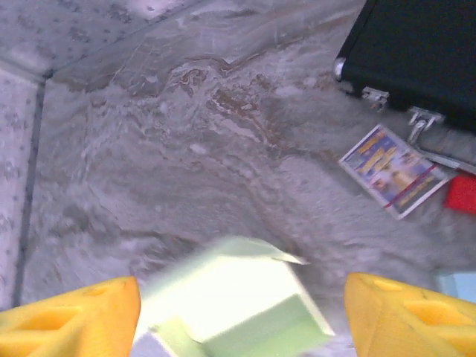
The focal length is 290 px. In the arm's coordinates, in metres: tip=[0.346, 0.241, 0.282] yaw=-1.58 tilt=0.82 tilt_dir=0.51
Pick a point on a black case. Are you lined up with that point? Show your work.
Black case: pixel (409, 50)
Where the gripper would land, going straight down: (354, 261)
Gap right in the picture ~ 0.079 m
Gap up in the picture ~ 0.194 m
Picture right, in the arm's axes = (cos(yaw), sin(yaw)) = (cos(-1.58), sin(-1.58)) = (-0.009, -1.000)
Picture up, in the arm's axes = (-sin(yaw), cos(yaw)) = (1.000, -0.009)
Move = gap right * picture right + gap up * picture up = 0.079 * (-0.009, -1.000) + 0.194 * (1.000, -0.009) = (0.193, -0.081) m
New position = tip + move = (0.346, 0.241) + (0.193, -0.081) = (0.539, 0.160) m
Length of the move = sqrt(0.193**2 + (-0.081)**2) = 0.209 m
Lined up (within 0.02 m)? 0.209 >= 0.02, so no
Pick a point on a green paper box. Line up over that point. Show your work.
Green paper box: pixel (235, 300)
Where the gripper would land, going straight down: (354, 261)
Gap right in the picture ~ -0.133 m
Gap up in the picture ~ -0.043 m
Picture right, in the arm's axes = (cos(yaw), sin(yaw)) = (cos(-1.58), sin(-1.58)) = (-0.009, -1.000)
Picture up, in the arm's axes = (-sin(yaw), cos(yaw)) = (1.000, -0.009)
Move = gap right * picture right + gap up * picture up = -0.133 * (-0.009, -1.000) + (-0.043) * (1.000, -0.009) = (-0.042, 0.133) m
New position = tip + move = (0.346, 0.241) + (-0.042, 0.133) = (0.304, 0.374) m
Length of the move = sqrt((-0.042)**2 + 0.133**2) = 0.139 m
Already lined up (within 0.02 m)? 0.139 >= 0.02, so no
